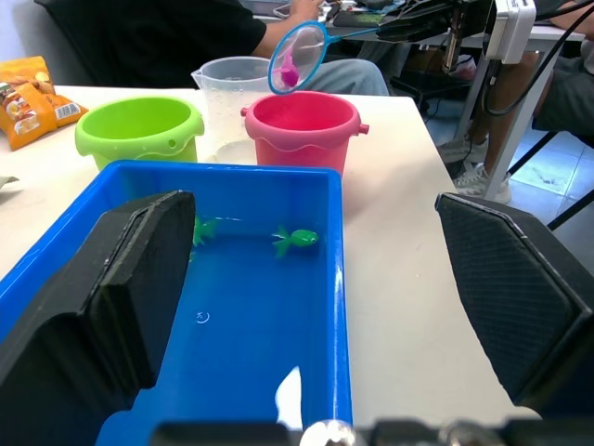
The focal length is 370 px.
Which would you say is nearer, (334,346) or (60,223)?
(334,346)

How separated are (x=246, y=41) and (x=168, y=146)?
648mm

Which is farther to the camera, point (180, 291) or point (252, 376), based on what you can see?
point (252, 376)

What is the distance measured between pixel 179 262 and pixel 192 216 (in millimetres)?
17

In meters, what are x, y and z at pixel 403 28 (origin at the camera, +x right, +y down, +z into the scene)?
(0.110, -0.196, 0.363)

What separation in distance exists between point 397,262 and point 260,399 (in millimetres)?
171

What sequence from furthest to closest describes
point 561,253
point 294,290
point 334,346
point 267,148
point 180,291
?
point 267,148 > point 294,290 > point 334,346 > point 180,291 > point 561,253

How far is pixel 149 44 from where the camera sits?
90.1 centimetres

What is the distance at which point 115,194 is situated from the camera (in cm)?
30.5

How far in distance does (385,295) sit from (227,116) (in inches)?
11.30

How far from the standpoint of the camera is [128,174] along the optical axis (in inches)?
12.34

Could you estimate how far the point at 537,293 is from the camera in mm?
62

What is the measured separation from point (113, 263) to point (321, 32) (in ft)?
1.084

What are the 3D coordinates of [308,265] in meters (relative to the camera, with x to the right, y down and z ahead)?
(0.012, 0.035, 0.306)

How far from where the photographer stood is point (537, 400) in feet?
0.212

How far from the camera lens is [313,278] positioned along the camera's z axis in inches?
11.62

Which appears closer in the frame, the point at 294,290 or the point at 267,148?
the point at 294,290

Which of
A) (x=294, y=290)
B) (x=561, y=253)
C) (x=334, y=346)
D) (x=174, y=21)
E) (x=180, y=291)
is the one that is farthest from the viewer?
(x=174, y=21)

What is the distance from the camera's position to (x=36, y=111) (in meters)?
0.511

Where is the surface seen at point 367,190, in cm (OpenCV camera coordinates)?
(8.4, -3.7, 42.1)

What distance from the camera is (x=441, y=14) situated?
0.343 m

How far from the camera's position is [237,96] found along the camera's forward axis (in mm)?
423

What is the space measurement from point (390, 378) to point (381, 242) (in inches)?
5.50
